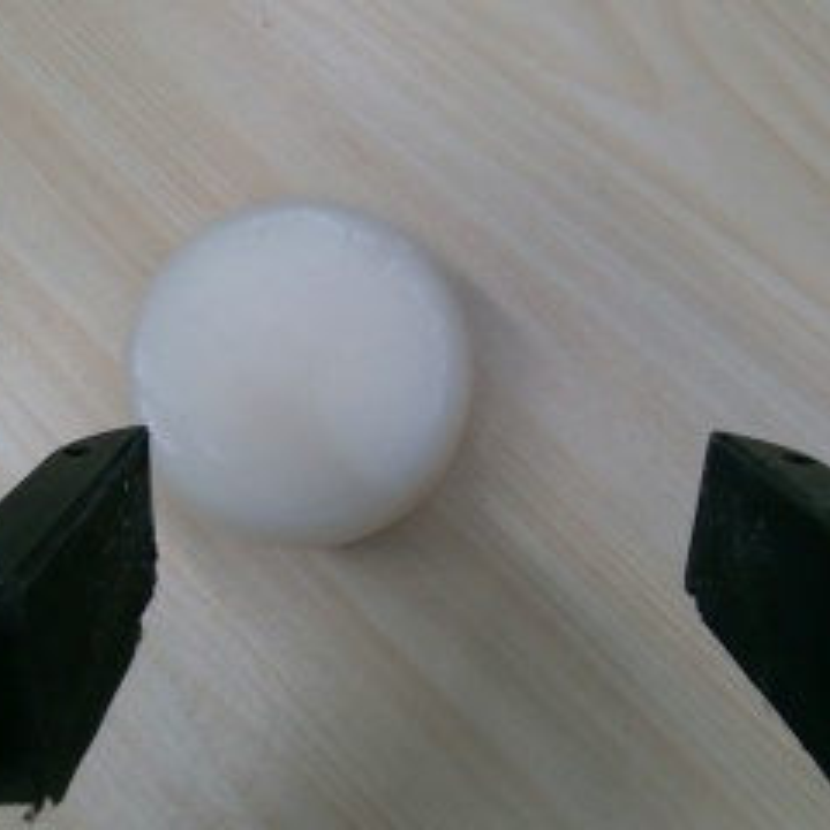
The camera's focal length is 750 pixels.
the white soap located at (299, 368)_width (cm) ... 6.1
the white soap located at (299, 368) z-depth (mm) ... 133
